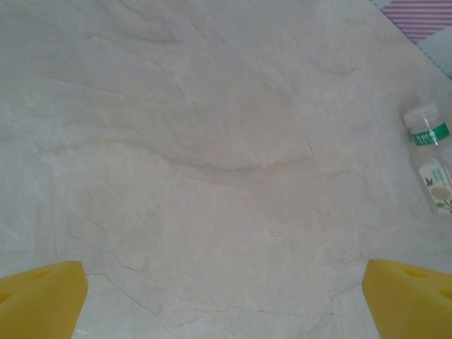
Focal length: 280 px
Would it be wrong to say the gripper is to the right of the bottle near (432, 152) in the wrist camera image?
Yes.
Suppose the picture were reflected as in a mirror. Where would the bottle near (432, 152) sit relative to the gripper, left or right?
Left.
